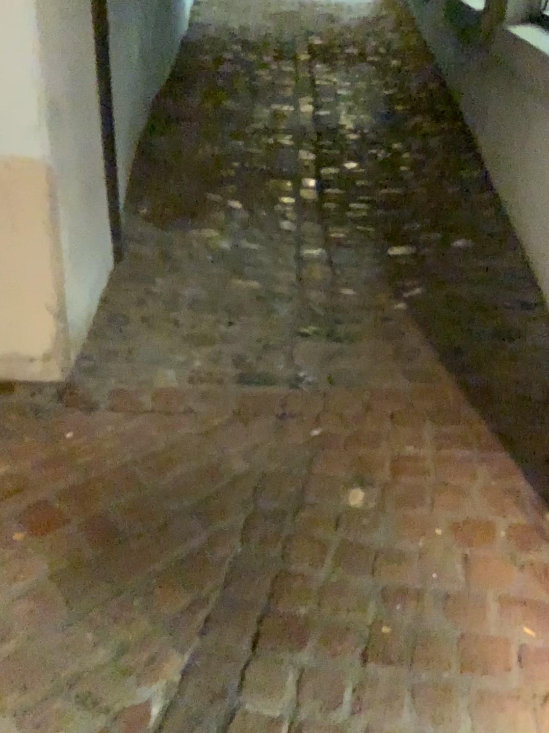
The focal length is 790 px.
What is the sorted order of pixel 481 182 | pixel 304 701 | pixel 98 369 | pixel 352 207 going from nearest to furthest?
pixel 304 701 → pixel 98 369 → pixel 352 207 → pixel 481 182

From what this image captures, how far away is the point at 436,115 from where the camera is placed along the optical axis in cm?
429

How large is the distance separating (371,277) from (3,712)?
182 cm

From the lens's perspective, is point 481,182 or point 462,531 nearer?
point 462,531

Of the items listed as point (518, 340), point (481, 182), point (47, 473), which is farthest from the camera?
point (481, 182)

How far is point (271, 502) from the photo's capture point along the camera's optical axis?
1.77 metres

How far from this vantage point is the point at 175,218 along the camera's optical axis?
3.02m

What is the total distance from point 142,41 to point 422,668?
312cm

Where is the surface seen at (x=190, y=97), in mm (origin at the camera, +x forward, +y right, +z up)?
(4418, -468, 1500)

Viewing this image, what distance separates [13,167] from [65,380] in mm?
563

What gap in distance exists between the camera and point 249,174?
11.3 ft

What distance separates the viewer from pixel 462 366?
2.25 meters

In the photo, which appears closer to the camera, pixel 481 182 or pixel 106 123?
pixel 106 123

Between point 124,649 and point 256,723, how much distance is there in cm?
28

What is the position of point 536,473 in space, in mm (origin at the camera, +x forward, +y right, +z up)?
(1851, 622, -253)

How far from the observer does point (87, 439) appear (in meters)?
1.88

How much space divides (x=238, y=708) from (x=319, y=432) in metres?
0.79

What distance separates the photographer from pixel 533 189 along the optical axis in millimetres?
2717

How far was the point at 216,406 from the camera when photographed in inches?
80.9

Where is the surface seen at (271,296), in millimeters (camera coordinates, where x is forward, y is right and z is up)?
(2564, -9, 228)

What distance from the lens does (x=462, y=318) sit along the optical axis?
2.47 meters

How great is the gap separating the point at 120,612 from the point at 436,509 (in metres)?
0.72
